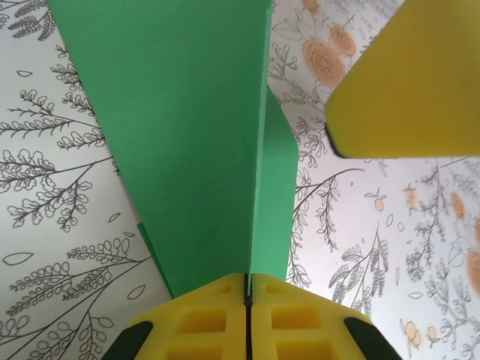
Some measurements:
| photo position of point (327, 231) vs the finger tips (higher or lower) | higher |
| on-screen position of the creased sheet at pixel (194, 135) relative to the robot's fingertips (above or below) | above |
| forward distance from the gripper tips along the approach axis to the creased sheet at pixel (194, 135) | 2 inches |
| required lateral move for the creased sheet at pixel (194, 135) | left |
